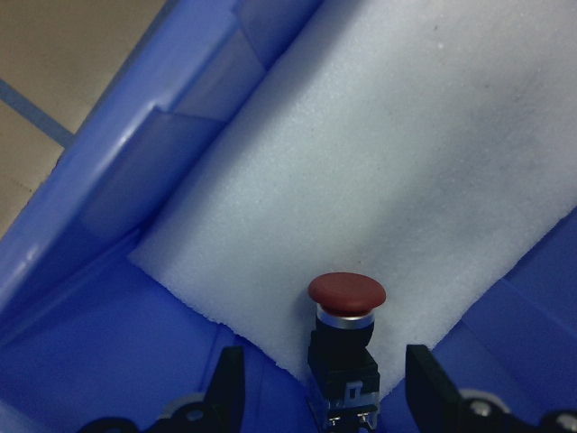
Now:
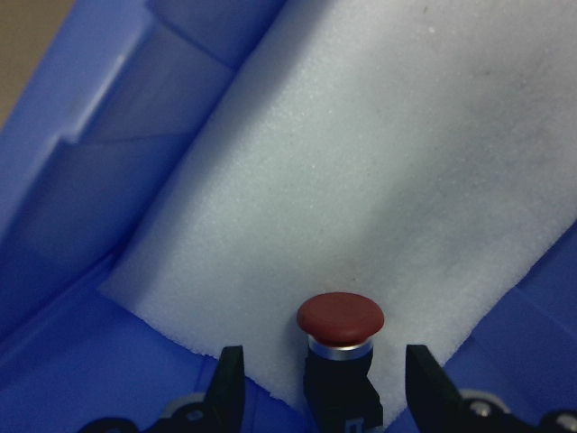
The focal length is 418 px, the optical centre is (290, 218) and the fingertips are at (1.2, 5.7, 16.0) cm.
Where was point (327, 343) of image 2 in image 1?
[334, 313]
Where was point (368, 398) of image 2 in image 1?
[367, 366]
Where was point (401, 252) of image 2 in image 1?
[403, 240]
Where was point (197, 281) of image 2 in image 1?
[219, 255]
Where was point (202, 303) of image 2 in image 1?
[221, 275]
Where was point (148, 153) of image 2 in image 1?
[194, 134]
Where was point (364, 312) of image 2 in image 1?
[368, 288]
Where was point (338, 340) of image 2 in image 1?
[344, 310]
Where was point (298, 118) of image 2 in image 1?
[320, 115]
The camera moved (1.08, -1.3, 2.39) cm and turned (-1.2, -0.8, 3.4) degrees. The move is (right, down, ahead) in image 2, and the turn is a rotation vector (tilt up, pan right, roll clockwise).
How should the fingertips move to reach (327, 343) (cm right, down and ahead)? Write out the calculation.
In image 1: (334, 313)
Lens distortion: small
With the camera's turn undone = (334, 313) rotated by (1.2, 0.8, -3.4) degrees = (345, 301)
Parallax in y = 301 - 343 = -42 px
Pixels from centre = 301 - 218 = 83 px
Depth = (focal length × move down - pixels from centre × move ahead) / parallax = (418 × (-1.3) - 83 × 2.39) / (-42) = (-543.4 - 198.37) / (-42) = -741.77 / (-42) = 17.7 cm
Right of the camera = (x - centre x) × depth / focal length = (327 - 290) × 17.7 / 418 = 1.6 cm
Down from the camera = (y - centre y) × depth / focal length = (343 - 218) × 17.7 / 418 = 5.3 cm
From the fingertips = (right, down, depth) - fingertips = (1.6, 5.3, 17.7) - (1.2, 5.7, 16.0) = (0.4, -0.4, 1.7) cm
Between the fingers? no
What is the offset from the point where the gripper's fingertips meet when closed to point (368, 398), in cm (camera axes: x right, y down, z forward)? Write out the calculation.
In image 1: (367, 366)
Lens distortion: small
With the camera's turn undone = (367, 366) rotated by (1.2, 0.8, -3.4) degrees = (381, 352)
Parallax in y = 352 - 398 = -46 px
Pixels from centre = 352 - 218 = 134 px
Depth = (focal length × move down - pixels from centre × move ahead) / parallax = (418 × (-1.3) - 134 × 2.39) / (-46) = (-543.4 - 320.26) / (-46) = -863.66 / (-46) = 18.8 cm
Right of the camera = (x - centre x) × depth / focal length = (368 - 290) × 18.8 / 418 = 3.5 cm
Down from the camera = (y - centre y) × depth / focal length = (398 - 218) × 18.8 / 418 = 8.1 cm
From the fingertips = (right, down, depth) - fingertips = (3.5, 8.1, 18.8) - (1.2, 5.7, 16.0) = (2.3, 2.4, 2.8) cm
Between the fingers? no
